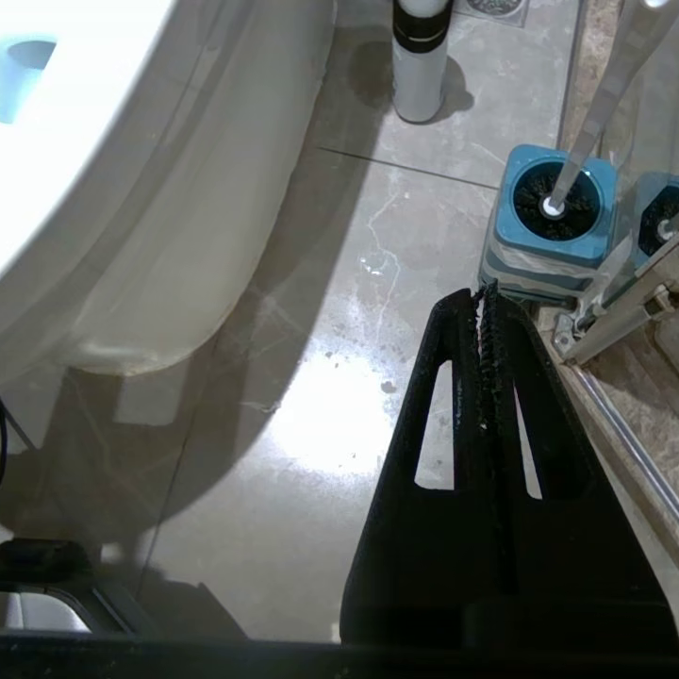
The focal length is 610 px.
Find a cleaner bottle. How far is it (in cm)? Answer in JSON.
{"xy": [420, 74], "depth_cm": 63.4}
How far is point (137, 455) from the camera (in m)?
0.616
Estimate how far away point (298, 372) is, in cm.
63.7
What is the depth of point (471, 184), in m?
0.702
